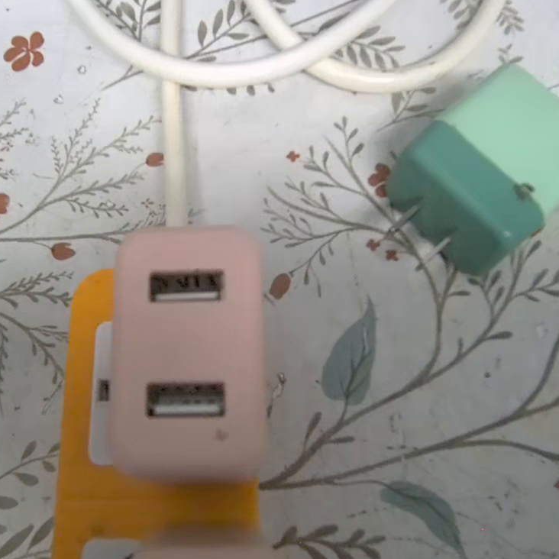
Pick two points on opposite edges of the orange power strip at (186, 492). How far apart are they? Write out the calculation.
Physical span ≈ 4.5 cm
Opposite edges: (57, 482), (257, 498)
Apparent span = √((257 - 57)² + (498 - 482)²) = 201 px
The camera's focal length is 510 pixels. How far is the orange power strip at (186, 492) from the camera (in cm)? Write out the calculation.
Distance from the camera = focal length · physical span / apparent span = 510 · 4.5 / 201 = 11.4 cm
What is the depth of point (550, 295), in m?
0.161
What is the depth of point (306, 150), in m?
0.180
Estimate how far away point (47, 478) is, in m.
0.156
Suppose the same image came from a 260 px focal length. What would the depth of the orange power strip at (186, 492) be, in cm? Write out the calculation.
Distance from the camera = focal length · physical span / apparent span = 260 · 4.5 / 201 = 5.8 cm
